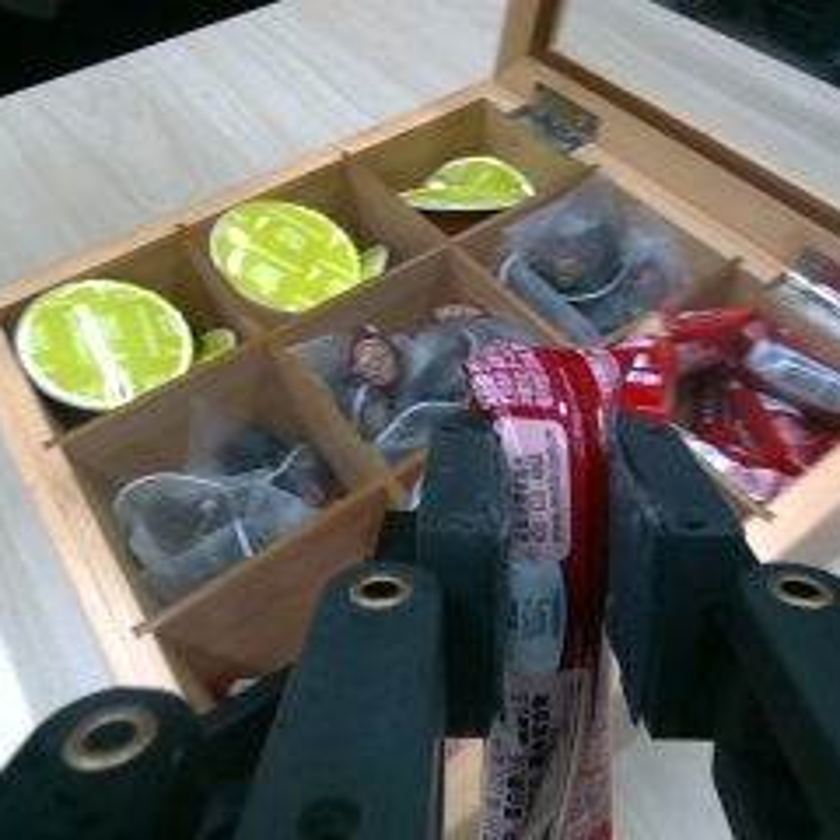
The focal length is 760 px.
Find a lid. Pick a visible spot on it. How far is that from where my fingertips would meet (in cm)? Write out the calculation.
Where the fingertips would meet: pixel (541, 463), depth ≈ 11.2 cm
Lid: pixel (103, 341), depth ≈ 25.1 cm
Forward = object depth - fingertip depth = 25.1 - 11.2 = 13.9 cm
Right of the fingertips ≈ -13.4 cm
Down from the fingertips ≈ -3.2 cm
Straight-line distance = sqrt(forward^2 + right^2 + down^2) = sqrt(13.9^2 + (-13.4)^2 + (-3.2)^2) = 19.6 cm
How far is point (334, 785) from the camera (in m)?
0.047
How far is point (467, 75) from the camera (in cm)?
47.9
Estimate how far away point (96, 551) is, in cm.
19.3
